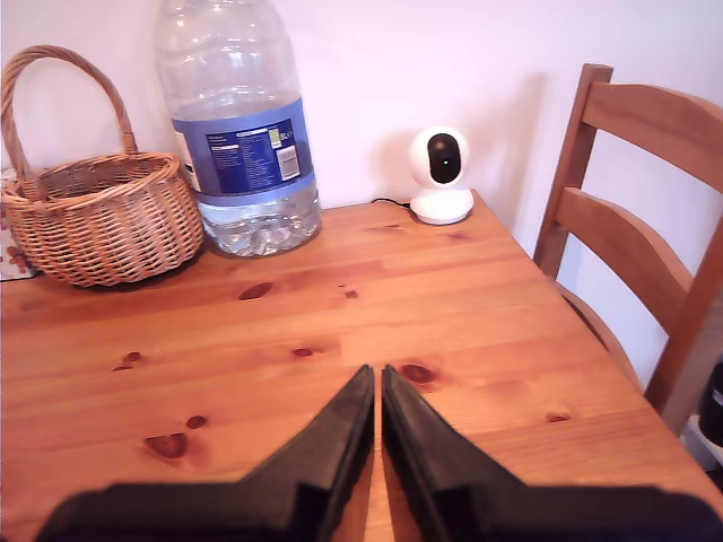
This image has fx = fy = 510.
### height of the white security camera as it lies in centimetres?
11 centimeters.

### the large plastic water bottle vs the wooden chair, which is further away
The large plastic water bottle.

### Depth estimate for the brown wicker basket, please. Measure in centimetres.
57 centimeters.

